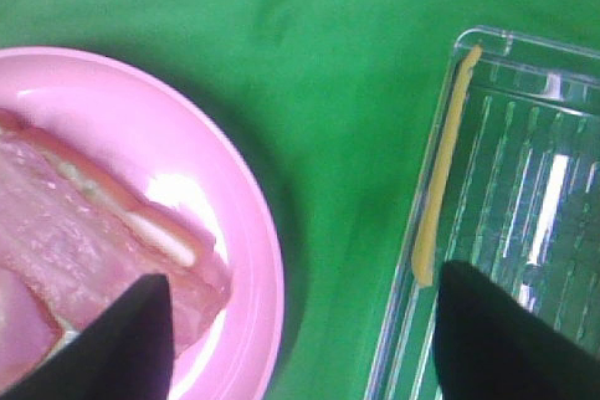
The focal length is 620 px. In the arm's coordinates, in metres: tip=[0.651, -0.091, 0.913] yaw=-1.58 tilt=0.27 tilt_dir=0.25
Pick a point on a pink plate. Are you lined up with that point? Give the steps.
Pink plate: at (122, 117)
Where the gripper would land: (311, 178)
Gap right in the image ≈ -0.088 m
Gap up in the image ≈ 0.028 m
Image right, in the arm's axes = (cos(yaw), sin(yaw)) = (cos(-1.58), sin(-1.58)) = (-0.009, -1.000)
Image up, in the arm's axes = (-sin(yaw), cos(yaw)) = (1.000, -0.009)
Move = gap right · image right + gap up · image up = -0.088 · (-0.009, -1.000) + 0.028 · (1.000, -0.009) = (0.029, 0.088) m
Target = tip + move = (0.651, -0.091) + (0.029, 0.088) = (0.680, -0.003) m
Distance to move = √(0.029² + 0.088²) = 0.093 m
Lined up (within 0.02 m)? 0.093 ≥ 0.02, so no
